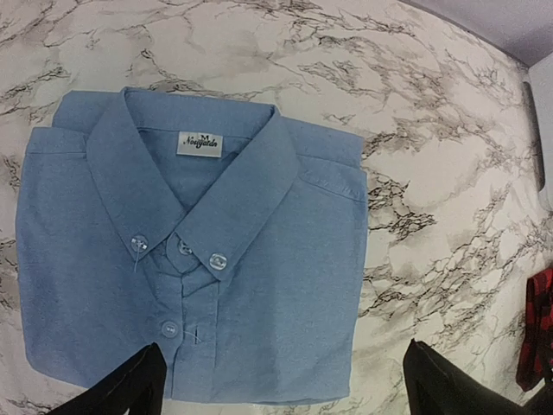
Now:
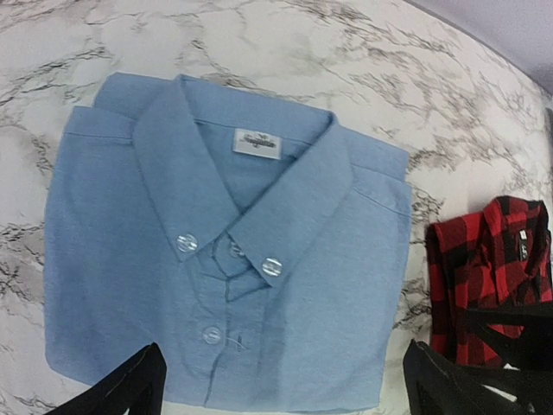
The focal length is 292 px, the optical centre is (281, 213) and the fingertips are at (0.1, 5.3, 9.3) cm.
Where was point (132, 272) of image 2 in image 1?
[94, 274]
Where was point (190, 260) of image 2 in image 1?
[143, 259]
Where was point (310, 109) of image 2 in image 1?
[252, 105]
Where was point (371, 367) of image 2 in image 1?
[336, 357]
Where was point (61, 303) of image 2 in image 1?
[36, 307]
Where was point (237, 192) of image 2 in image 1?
[182, 192]
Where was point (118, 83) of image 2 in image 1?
[73, 101]
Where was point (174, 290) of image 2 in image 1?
[132, 288]
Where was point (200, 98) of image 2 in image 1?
[143, 107]
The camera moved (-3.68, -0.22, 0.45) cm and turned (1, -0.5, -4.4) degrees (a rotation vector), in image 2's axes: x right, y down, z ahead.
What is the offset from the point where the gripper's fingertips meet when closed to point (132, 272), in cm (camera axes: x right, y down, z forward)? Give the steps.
Match in image 1: (94, 274)
Lens distortion: too large to triangulate
Estimated depth: about 17.1 cm
Right of the camera: about -9.7 cm
Down from the camera: about 3.9 cm
Offset = (right, down, depth) - fingertips = (-9.7, 3.9, 17.1) - (0.1, 5.3, 9.3) = (-9.8, -1.4, 7.8) cm
Would closing now pinch that exact spot? no
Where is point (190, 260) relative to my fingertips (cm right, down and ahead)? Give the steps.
Match in image 1: (143, 259)
Lens distortion: too large to triangulate
Estimated depth: about 18.3 cm
Right of the camera: about -6.0 cm
Down from the camera: about 3.0 cm
Offset = (right, down, depth) - fingertips = (-6.0, 3.0, 18.3) - (0.1, 5.3, 9.3) = (-6.1, -2.3, 9.0) cm
Would closing now pinch that exact spot? no
